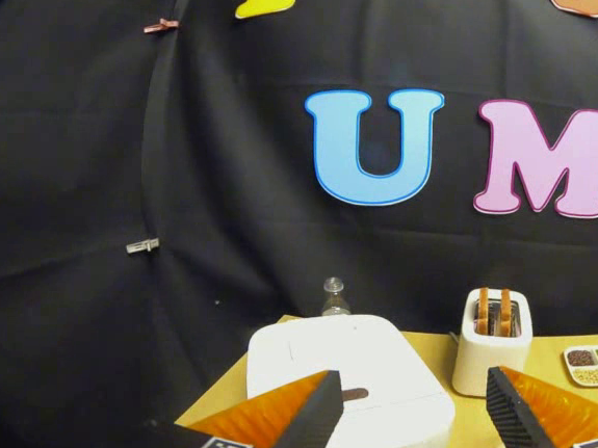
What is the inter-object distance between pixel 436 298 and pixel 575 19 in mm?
916

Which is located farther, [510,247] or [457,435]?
[510,247]

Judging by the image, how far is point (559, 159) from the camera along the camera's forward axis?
0.562 metres

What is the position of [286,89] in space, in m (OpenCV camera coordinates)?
(-0.053, -0.383, 0.794)

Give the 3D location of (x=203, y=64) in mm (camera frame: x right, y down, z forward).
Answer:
(-308, -490, 822)

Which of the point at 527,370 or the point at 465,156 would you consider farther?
the point at 465,156

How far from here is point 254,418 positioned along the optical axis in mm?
103

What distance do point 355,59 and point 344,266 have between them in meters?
0.575

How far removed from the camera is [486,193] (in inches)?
25.79

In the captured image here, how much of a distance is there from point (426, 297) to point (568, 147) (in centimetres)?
53.9

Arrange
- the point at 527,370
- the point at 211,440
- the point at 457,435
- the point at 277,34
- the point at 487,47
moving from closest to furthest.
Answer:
the point at 211,440, the point at 457,435, the point at 527,370, the point at 487,47, the point at 277,34

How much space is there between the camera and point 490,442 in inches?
14.04

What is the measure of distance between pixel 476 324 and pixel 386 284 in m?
0.310

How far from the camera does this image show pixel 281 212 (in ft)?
2.722

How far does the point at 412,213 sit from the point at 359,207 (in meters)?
0.126

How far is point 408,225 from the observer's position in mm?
734

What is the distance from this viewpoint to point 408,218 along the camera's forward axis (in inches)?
28.85

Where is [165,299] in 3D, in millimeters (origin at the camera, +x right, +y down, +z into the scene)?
(-430, 255, 957)

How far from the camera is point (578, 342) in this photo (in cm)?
52.5

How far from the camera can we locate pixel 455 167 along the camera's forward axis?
0.676 meters

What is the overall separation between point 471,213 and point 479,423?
1.689ft

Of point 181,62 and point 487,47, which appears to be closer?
point 487,47

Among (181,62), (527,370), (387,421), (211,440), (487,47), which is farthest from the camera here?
(181,62)
